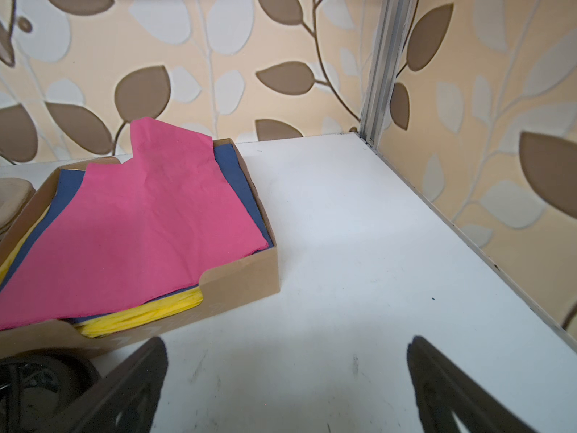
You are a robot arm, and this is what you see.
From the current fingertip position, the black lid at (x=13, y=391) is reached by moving 15.0 centimetres to the left, 5.3 centimetres down and 1.5 centimetres forward.
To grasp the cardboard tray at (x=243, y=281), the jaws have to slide left.
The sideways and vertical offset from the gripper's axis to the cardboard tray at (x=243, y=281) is 3.4 centimetres to the left and 4.6 centimetres down.
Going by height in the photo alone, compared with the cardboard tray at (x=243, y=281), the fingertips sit lower.
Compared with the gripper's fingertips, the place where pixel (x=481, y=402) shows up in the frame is lower.
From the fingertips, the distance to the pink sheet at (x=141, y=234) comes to 16.9 centimetres.
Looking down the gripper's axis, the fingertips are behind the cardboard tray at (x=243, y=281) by 9.1 centimetres.
